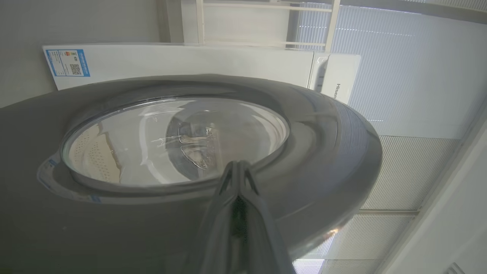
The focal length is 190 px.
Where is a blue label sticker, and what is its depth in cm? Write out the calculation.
Position in the image: (67, 63)
Endpoints: (66, 76), (67, 49)
Apparent size = √((67 - 66)² + (76 - 49)²) = 27 px
Physical size ≈ 7.1 cm
Depth = focal length × physical size / apparent size = 190 × 7.1 / 27 = 50.0 cm
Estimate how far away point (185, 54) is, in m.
0.431
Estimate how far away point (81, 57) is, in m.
0.458
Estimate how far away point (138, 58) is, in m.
0.445
